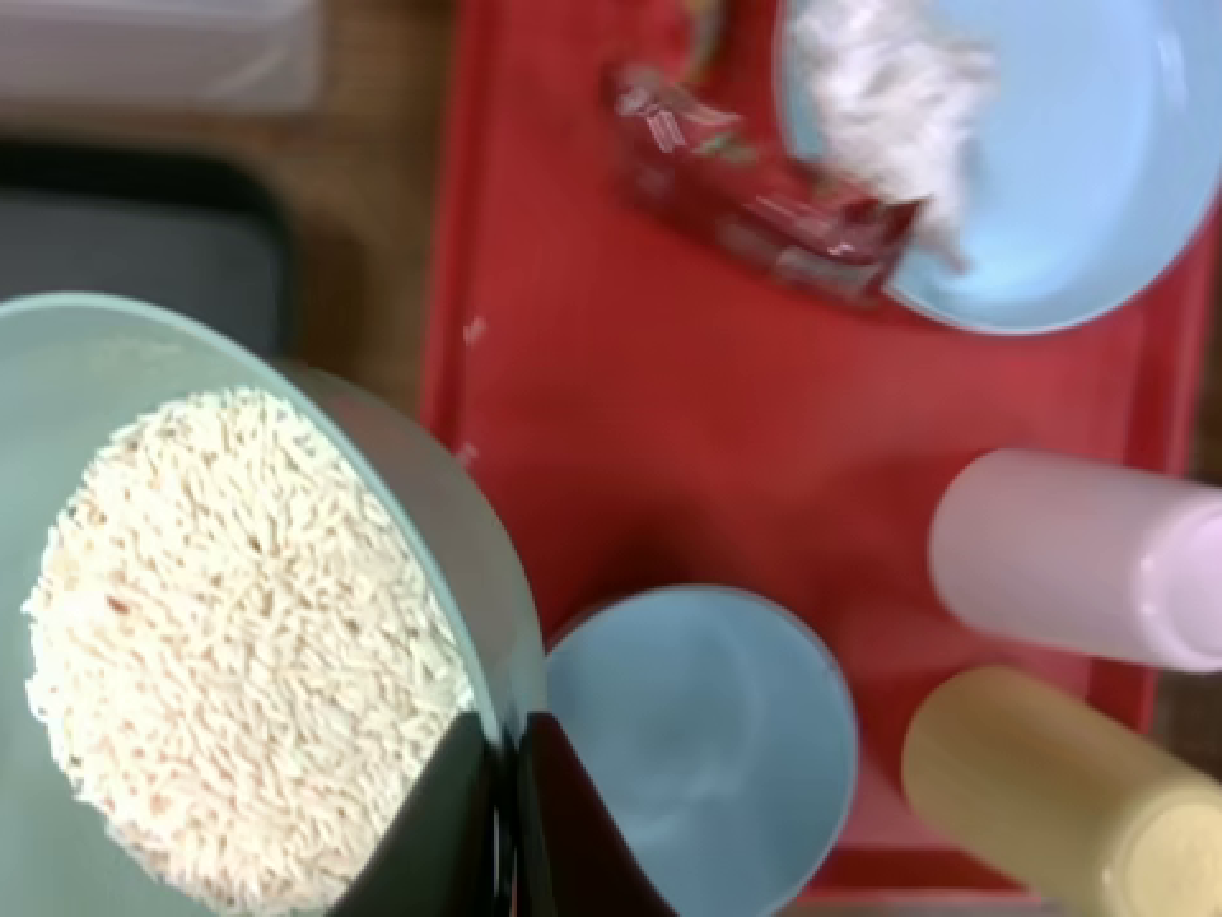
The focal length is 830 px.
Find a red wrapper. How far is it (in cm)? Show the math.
Position in the image: (752, 199)
Opposite edges: (617, 127), (894, 263)
Size in pixels = √((894 − 617)² + (263 − 127)²) = 309 px
True size ≈ 10.0 cm
Distance = focal length × true size ÷ size in pixels = 830 × 10.0 ÷ 309 = 26.9 cm
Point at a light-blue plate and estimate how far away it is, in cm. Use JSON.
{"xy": [1103, 154], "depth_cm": 32.0}
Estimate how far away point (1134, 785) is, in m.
0.26
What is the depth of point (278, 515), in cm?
12.6
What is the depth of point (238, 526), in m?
0.13
